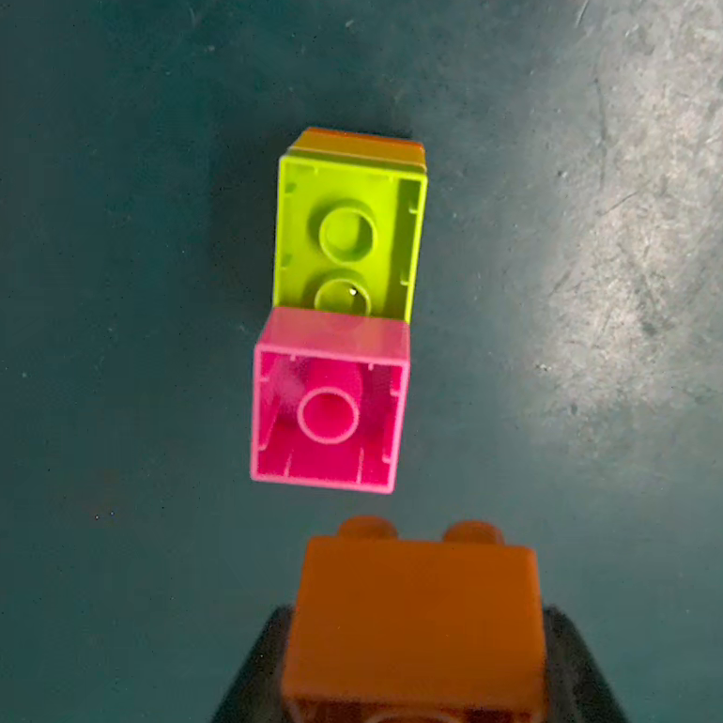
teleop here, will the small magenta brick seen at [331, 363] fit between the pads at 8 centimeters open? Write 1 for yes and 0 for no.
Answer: 1
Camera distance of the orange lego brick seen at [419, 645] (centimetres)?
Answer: ~7.7 centimeters.
